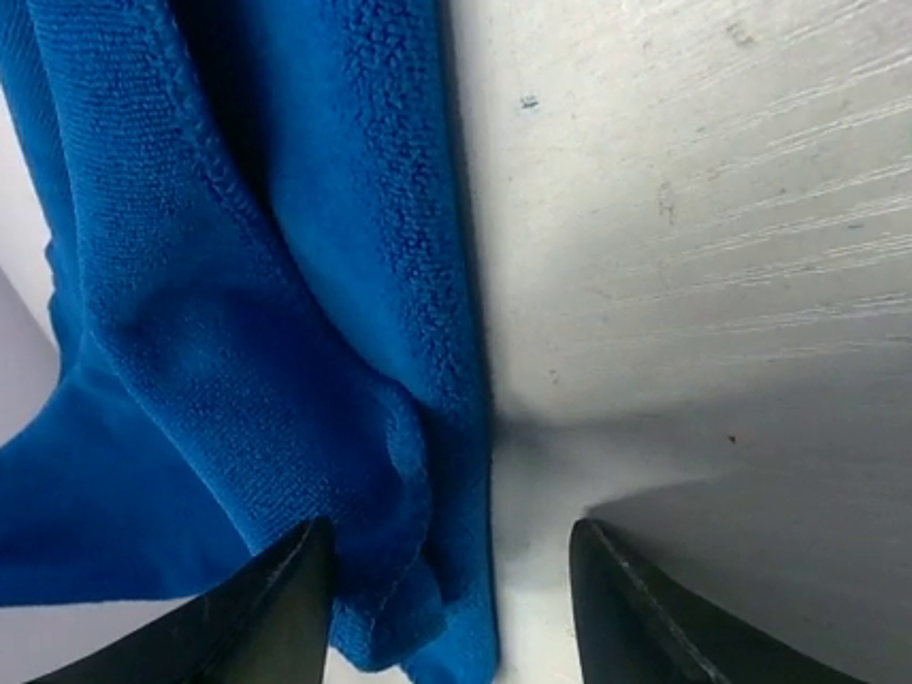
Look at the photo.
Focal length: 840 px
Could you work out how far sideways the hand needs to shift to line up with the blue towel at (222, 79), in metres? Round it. Probably 0.04 m to the left.
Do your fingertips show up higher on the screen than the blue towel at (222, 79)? No.
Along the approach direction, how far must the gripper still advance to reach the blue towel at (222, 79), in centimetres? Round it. 5 cm from the fingertips.
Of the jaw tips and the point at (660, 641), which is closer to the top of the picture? The jaw tips are nearer the top of the picture than the point at (660, 641).
